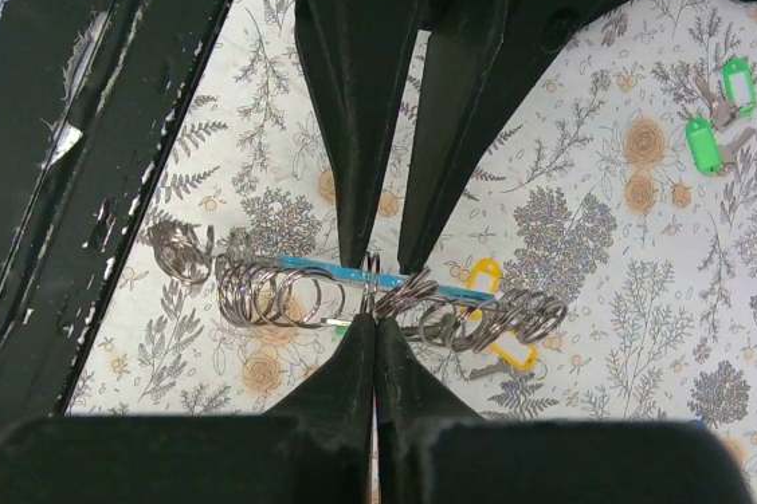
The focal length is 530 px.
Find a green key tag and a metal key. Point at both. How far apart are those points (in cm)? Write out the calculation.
Green key tag: at (740, 86), depth ≈ 44.0 cm
Metal key: at (725, 110), depth ≈ 44.1 cm
Gap across the image ≈ 2.4 cm
Depth gap = 44.1 - 44.0 = 0.1 cm
Straight-line distance = √(gap across the image² + depth gap²) = √(2.4² + 0.1²) = 2.4 cm
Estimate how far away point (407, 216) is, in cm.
16.1
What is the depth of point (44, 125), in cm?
34.3
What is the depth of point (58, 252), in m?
0.350
